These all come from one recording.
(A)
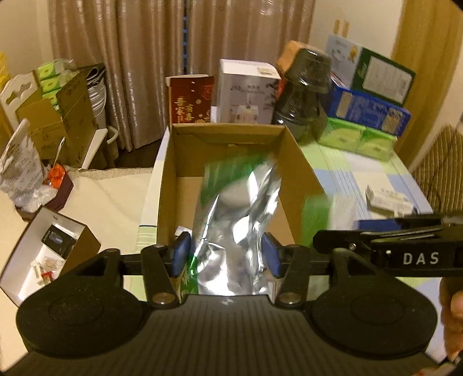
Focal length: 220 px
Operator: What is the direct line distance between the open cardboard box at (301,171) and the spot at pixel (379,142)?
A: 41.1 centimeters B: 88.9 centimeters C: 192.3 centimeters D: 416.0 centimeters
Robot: A: 41.1 centimeters
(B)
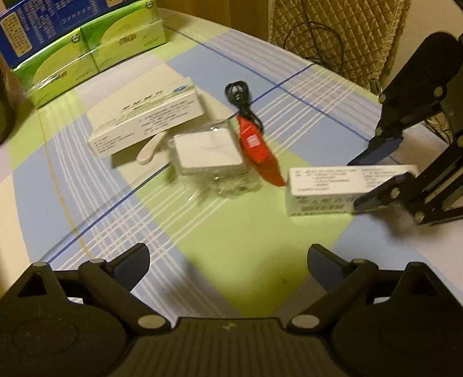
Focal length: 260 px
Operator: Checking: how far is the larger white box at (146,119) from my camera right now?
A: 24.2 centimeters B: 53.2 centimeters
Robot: A: 24.2 centimeters
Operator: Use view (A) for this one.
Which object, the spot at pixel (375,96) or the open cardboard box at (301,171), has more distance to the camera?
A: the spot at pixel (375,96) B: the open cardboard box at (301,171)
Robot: A: the spot at pixel (375,96)
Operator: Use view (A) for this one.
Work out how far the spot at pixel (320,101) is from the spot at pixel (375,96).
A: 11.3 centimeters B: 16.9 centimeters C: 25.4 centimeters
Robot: B: 16.9 centimeters
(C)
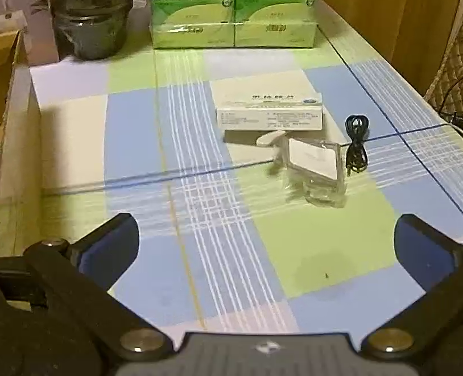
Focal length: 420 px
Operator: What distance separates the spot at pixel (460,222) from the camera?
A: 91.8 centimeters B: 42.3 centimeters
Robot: B: 42.3 centimeters
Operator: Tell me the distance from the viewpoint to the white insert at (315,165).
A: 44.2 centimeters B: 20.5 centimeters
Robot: A: 44.2 centimeters
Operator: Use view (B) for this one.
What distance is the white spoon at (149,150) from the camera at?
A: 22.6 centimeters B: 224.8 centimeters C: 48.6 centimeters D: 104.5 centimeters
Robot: A: 22.6 centimeters
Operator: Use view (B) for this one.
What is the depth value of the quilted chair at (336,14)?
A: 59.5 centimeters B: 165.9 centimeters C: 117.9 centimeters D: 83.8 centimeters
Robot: A: 59.5 centimeters
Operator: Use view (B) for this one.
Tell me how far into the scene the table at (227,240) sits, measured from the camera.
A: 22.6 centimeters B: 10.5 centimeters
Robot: A: 22.6 centimeters
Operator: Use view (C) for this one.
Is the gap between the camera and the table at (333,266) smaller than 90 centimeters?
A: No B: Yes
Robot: B: Yes
